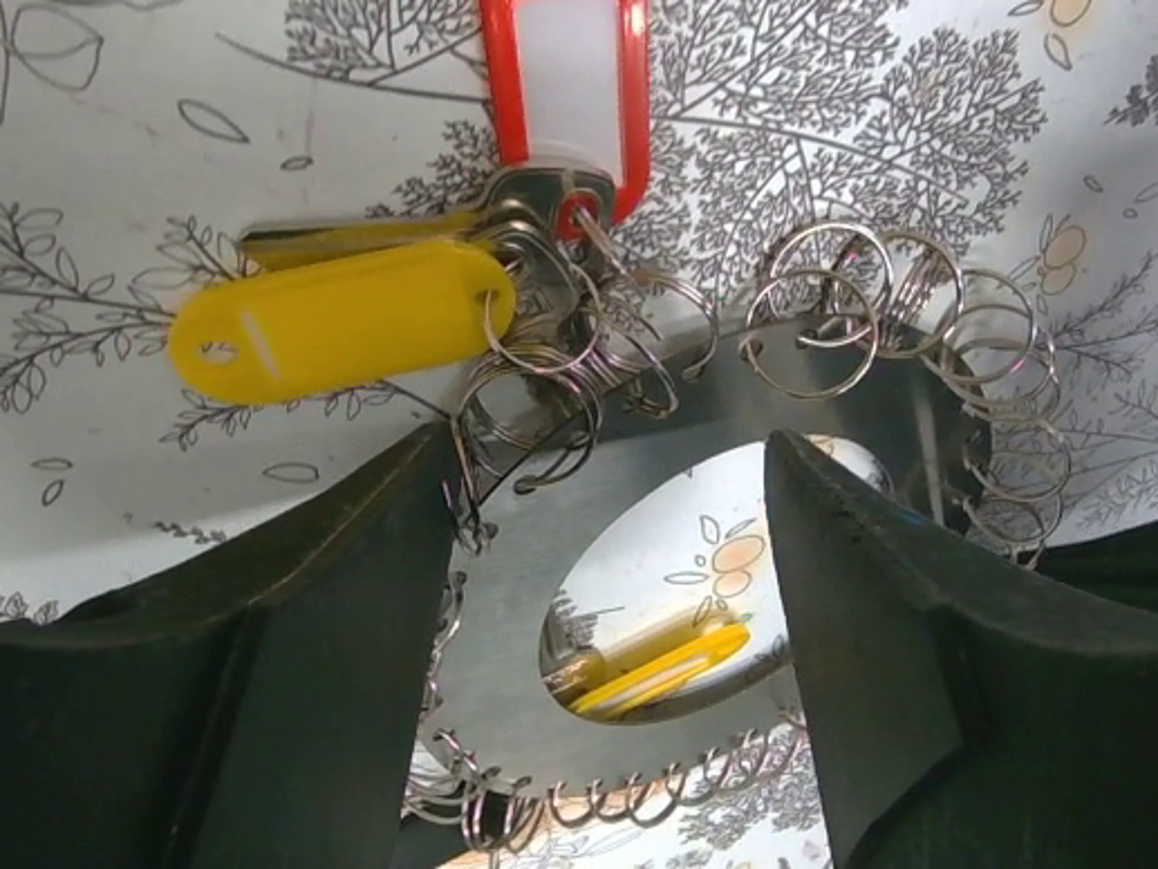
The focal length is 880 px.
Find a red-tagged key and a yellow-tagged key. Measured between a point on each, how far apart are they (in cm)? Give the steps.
Red-tagged key: pixel (567, 52), depth ≈ 12.1 cm
Yellow-tagged key: pixel (341, 323), depth ≈ 12.4 cm
Difference across the image ≈ 4.9 cm
Depth difference = 12.4 − 12.1 = 0.3 cm
Straight-line distance = √(difference across the image² + depth difference²) = √(4.9² + 0.3²) = 4.9 cm
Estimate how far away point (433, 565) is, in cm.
13.1
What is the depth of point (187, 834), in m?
0.063
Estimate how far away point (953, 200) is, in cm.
16.1
